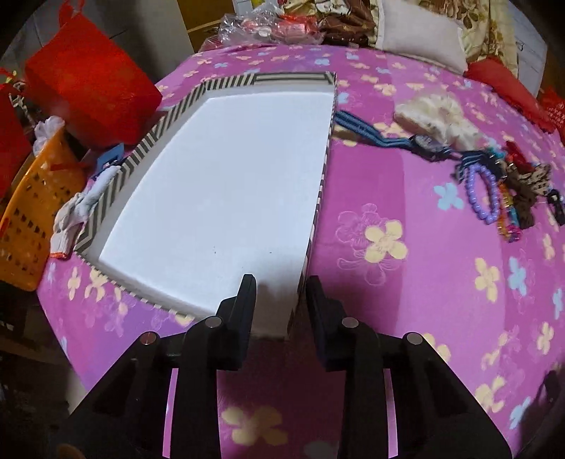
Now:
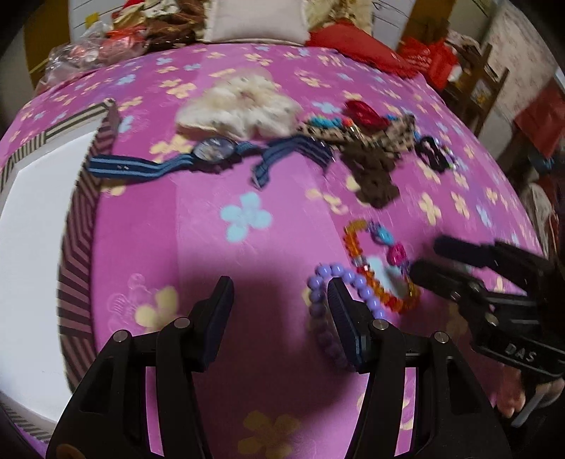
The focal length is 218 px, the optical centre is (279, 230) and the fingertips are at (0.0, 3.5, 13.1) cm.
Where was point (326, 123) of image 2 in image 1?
[497, 154]
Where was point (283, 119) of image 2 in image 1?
[470, 140]
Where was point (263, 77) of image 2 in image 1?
[456, 102]
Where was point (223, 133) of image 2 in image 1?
[432, 134]
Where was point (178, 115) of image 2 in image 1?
[397, 108]
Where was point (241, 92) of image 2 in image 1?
[440, 108]
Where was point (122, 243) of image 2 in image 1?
[358, 180]
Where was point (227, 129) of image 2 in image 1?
[436, 133]
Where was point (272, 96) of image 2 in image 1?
[462, 119]
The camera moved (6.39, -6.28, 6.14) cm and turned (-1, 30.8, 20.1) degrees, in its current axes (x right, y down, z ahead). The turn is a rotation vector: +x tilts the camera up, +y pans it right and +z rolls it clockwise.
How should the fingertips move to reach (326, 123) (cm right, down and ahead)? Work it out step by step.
Same point in image 1: (497, 154)
Lens distortion: too large to triangulate
Depth ≈ 19.4 cm
Right of the camera ≈ 4.7 cm
Down from the camera ≈ -10.6 cm
Offset = (right, down, depth) - fingertips = (4.7, -10.6, 19.4) - (0.0, 3.5, 13.1) = (4.7, -14.1, 6.3) cm
If I closed now, would that point be between the fingertips? no
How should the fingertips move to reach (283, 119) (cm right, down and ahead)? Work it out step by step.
Same point in image 1: (470, 140)
Lens distortion: too large to triangulate
Depth ≈ 18.8 cm
Right of the camera ≈ 0.3 cm
Down from the camera ≈ -10.6 cm
Offset = (right, down, depth) - fingertips = (0.3, -10.6, 18.8) - (0.0, 3.5, 13.1) = (0.3, -14.1, 5.7) cm
If I closed now, would that point be between the fingertips? no
